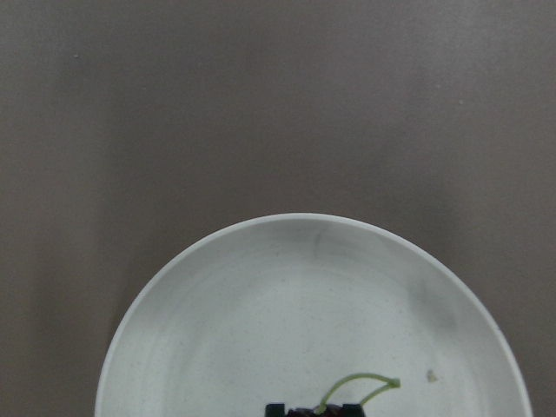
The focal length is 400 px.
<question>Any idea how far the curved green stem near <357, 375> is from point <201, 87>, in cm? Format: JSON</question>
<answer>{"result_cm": 18.0}</answer>
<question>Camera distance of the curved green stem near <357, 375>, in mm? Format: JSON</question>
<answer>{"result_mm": 206}</answer>
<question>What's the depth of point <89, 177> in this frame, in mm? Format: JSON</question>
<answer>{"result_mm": 235}</answer>
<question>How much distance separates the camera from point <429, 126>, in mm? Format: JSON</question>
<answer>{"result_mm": 217}</answer>
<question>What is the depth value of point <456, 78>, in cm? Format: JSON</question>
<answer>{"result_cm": 21.8}</answer>
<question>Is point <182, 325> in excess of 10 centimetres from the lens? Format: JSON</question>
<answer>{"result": true}</answer>
